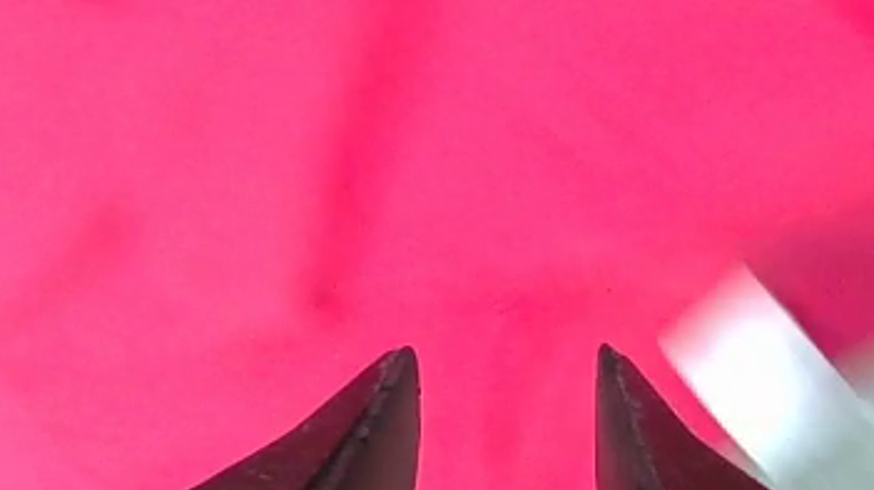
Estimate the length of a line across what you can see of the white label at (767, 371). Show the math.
Actual size ≈ 2.7 cm
Opposite edges: (712, 417), (807, 338)
Size in pixels = √((807 - 712)² + (417 - 338)²) = 124 px
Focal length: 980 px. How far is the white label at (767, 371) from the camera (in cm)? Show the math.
Distance from the camera = focal length × actual size / size in pixels = 980 × 2.7 / 124 = 21.3 cm
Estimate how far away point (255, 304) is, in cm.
25.0
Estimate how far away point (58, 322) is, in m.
0.273
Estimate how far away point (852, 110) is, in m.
0.185
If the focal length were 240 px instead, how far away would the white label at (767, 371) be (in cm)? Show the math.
Distance from the camera = focal length × actual size / size in pixels = 240 × 2.7 / 124 = 5.2 cm
